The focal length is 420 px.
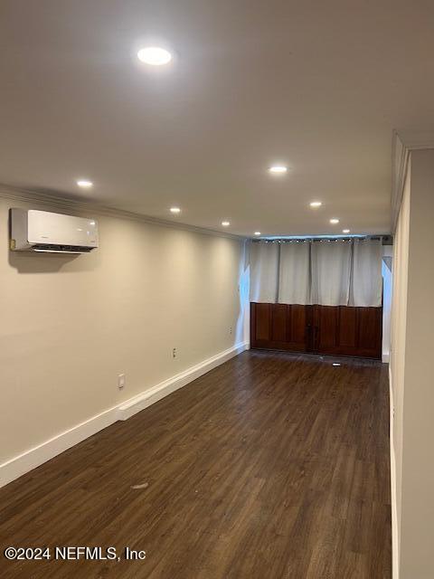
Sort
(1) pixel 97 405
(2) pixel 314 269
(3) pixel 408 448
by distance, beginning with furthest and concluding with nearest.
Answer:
(2) pixel 314 269 > (1) pixel 97 405 > (3) pixel 408 448

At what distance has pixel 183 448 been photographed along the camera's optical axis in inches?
154

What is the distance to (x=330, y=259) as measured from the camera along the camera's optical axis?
7.64 m

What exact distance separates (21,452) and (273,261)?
5697mm

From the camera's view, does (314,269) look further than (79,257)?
Yes

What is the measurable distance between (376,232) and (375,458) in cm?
389

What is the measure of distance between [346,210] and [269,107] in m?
2.93

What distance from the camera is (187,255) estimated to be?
602 centimetres

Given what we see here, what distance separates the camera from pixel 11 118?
66.3 inches

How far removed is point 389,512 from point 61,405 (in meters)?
2.76

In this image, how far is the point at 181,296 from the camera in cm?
587

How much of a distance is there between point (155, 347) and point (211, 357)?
1.83 metres

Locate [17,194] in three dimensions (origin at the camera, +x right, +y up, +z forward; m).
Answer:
(-1.52, 0.73, 3.20)

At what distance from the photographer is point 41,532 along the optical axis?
2.64 m

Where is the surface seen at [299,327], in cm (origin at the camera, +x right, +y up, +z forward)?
(159, -74, 809)

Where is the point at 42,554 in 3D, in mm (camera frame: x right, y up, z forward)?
(-1022, -1545, 2457)

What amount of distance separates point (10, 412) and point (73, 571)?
1364mm

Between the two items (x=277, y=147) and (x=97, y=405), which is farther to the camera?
(x=97, y=405)

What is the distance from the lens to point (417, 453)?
6.17 feet

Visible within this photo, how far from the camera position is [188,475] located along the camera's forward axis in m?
3.41

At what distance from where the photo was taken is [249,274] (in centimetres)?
837

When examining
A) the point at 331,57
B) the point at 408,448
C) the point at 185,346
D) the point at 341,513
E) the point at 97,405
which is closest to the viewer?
the point at 331,57

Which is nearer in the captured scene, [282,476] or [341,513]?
[341,513]
